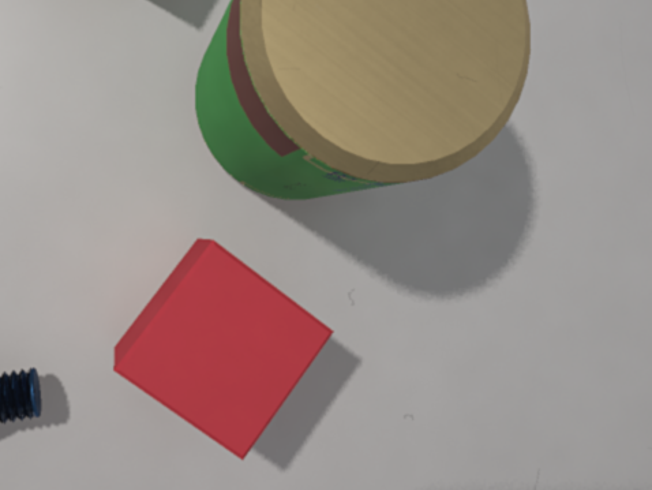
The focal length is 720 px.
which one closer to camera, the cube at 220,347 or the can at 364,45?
The can

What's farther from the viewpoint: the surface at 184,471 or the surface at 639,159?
The surface at 639,159

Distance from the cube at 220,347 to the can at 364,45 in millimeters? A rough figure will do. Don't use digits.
One hundred two millimetres

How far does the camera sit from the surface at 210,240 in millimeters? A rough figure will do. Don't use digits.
Two hundred twenty-three millimetres

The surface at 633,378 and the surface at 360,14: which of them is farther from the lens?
The surface at 633,378

